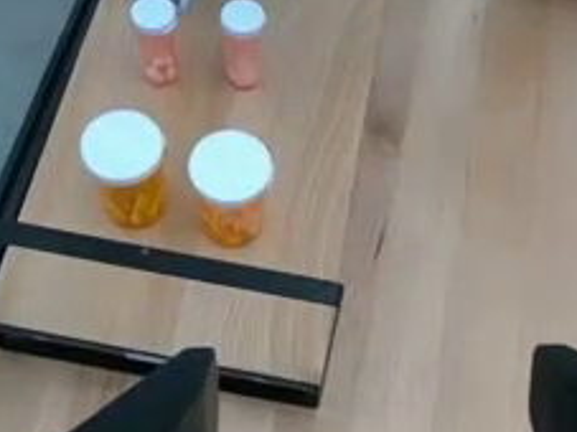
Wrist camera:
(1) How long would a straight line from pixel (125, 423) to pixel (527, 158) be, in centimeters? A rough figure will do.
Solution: About 55 cm.
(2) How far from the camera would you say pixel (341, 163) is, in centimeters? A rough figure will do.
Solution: Roughly 53 cm.
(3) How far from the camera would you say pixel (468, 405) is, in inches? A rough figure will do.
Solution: Around 20 in.
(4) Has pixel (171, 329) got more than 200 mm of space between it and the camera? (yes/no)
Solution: Yes
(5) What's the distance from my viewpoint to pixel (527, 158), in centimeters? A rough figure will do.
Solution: Approximately 59 cm.
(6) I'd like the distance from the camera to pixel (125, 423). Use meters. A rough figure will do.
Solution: I'd estimate 0.08 m.
